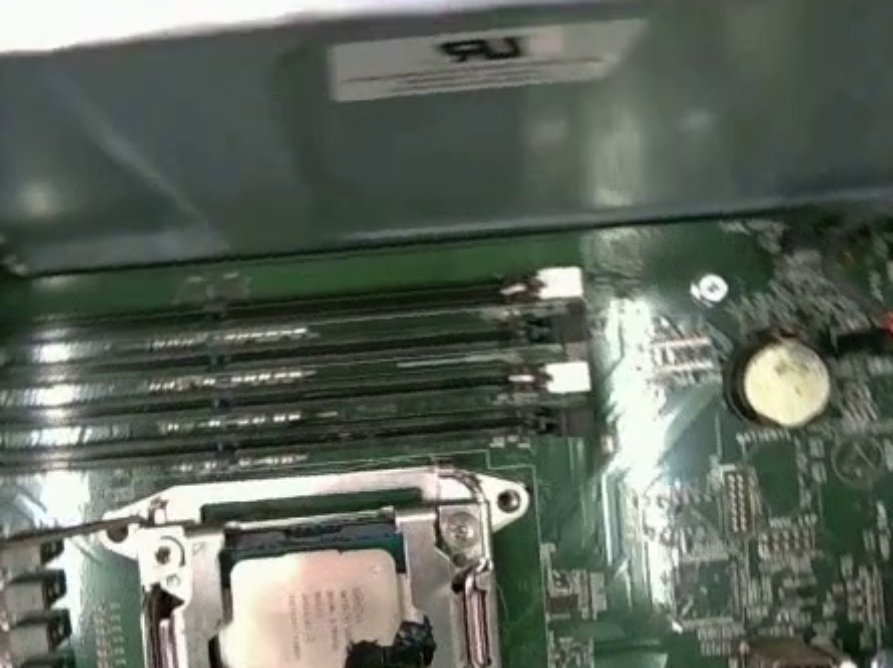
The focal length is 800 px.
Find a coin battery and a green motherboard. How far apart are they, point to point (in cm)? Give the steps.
Coin battery: pixel (781, 382), depth ≈ 18.5 cm
Green motherboard: pixel (681, 540), depth ≈ 19.2 cm
Offset across the image ≈ 4.4 cm
Depth offset = 19.2 - 18.5 = 0.7 cm
Distance = sqrt(offset across the image^2 + depth offset^2) = sqrt(4.4^2 + 0.7^2) = 4.5 cm
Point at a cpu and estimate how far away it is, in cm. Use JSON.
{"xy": [289, 612], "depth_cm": 18.5}
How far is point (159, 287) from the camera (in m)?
0.193
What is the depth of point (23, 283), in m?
0.193
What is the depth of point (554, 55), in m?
0.082
